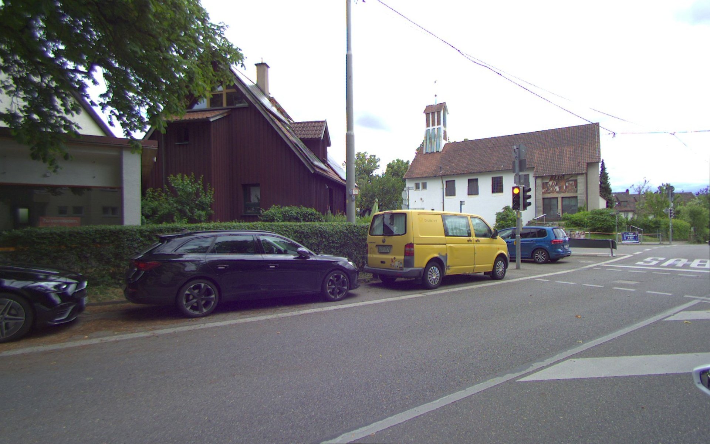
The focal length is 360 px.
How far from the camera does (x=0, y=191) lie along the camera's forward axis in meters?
14.2

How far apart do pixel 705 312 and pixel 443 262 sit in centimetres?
497

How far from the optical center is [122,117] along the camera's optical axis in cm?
771

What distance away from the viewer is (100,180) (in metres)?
12.1

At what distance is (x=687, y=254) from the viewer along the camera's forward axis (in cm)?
1702

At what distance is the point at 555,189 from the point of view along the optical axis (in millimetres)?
44309

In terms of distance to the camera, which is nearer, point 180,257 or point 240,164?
point 180,257

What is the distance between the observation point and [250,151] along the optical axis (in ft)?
54.0

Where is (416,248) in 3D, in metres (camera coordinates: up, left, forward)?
(-0.56, -1.45, 8.90)

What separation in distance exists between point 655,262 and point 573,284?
791cm

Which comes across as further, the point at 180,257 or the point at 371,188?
the point at 371,188

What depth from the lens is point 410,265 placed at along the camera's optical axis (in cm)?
881

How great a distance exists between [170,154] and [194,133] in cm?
143

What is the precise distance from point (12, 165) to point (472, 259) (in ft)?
45.3

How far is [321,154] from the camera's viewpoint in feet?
65.4

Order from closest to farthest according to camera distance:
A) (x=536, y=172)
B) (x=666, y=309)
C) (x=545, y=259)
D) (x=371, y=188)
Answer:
1. (x=666, y=309)
2. (x=545, y=259)
3. (x=371, y=188)
4. (x=536, y=172)

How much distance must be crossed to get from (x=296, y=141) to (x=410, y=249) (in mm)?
8989

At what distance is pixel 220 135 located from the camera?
16.2m

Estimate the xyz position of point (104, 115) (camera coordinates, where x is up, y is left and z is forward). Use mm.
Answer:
(2336, 5623, 8087)

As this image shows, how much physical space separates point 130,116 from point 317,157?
11447 mm

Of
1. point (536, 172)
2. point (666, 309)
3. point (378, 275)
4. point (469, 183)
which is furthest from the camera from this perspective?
point (469, 183)

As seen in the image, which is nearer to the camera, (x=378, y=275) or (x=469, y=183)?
(x=378, y=275)

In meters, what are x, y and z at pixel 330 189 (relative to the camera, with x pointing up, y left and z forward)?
(1.77, 1.48, 19.42)
